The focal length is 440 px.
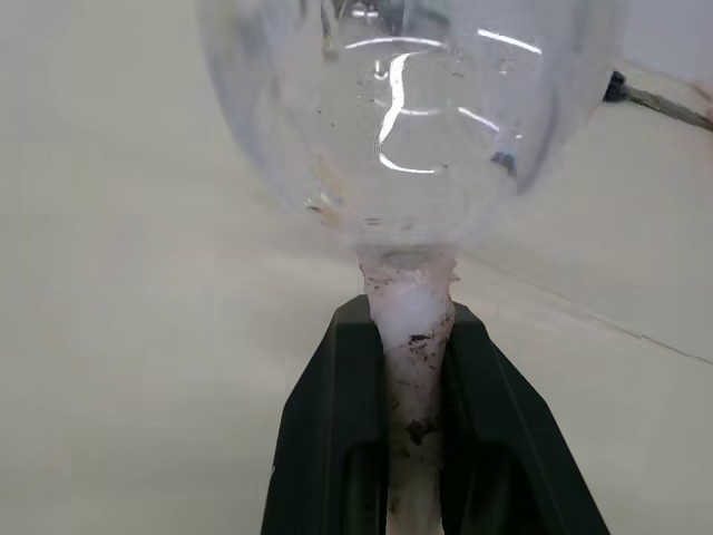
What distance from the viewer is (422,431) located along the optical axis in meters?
0.071

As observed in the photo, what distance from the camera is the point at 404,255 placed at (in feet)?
0.258

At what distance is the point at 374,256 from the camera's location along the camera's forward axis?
0.079m

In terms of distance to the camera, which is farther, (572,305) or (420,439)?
(572,305)

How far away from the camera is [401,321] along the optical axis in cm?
7.2

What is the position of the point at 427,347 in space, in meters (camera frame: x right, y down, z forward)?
(0.012, 0.013, 0.071)

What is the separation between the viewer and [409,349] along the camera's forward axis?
0.071 m

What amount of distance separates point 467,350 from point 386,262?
0.020 m

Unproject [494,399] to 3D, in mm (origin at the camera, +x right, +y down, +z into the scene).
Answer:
(20, 19, 63)

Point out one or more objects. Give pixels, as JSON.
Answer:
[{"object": "empty wine glass", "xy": [407, 124]}]

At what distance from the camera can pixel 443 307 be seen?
73mm

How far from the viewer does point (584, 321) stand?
24.1 centimetres

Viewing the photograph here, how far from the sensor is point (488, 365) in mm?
68

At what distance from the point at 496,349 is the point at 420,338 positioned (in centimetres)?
1.2
